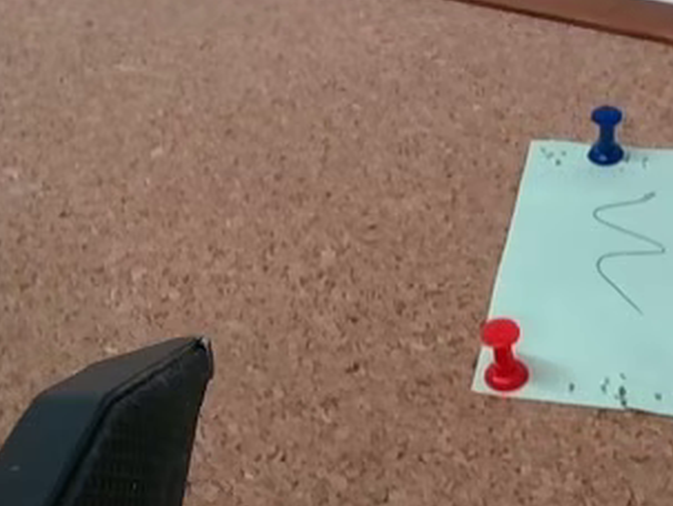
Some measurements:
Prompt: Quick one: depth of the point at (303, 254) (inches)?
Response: 7.3 in.

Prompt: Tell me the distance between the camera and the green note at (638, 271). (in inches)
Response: 6.5 in.

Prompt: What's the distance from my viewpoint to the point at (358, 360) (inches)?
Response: 6.3 in.

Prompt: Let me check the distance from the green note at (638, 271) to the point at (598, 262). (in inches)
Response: 0.3 in.

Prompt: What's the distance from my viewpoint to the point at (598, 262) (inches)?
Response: 6.7 in.

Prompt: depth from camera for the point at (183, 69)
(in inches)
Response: 9.9 in.

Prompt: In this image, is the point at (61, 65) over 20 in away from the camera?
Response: No.

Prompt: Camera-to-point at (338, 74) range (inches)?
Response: 9.3 in.

